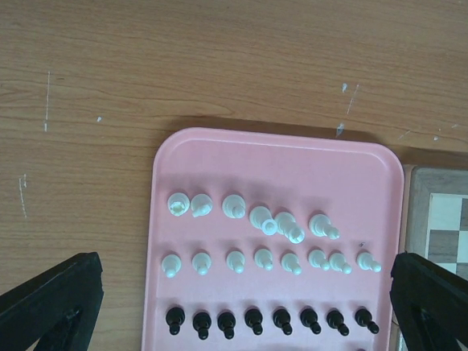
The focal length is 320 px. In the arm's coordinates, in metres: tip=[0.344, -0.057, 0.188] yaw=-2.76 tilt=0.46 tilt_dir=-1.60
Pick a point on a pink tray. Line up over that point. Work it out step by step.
Pink tray: pixel (350, 181)
Spot straight below the gripper: (207, 197)
Offset right in the image ≈ 0.130 m
Offset up in the image ≈ 0.012 m
Image right, in the arm's axes = (cos(yaw), sin(yaw)) = (cos(-2.76), sin(-2.76)) = (-0.928, -0.372)
Image up, in the arm's axes = (-sin(yaw), cos(yaw)) = (0.372, -0.928)
Move = offset right · image right + offset up · image up = 0.130 · (-0.928, -0.372) + 0.012 · (0.372, -0.928) = (-0.116, -0.059) m
Goal = tip + move = (0.344, -0.057) + (-0.116, -0.059) = (0.228, -0.116) m
Distance to move = √((-0.116)² + (-0.059)²) = 0.130 m
Lined up to begin with (within 0.02 m)? 0.130 ≥ 0.02, so no
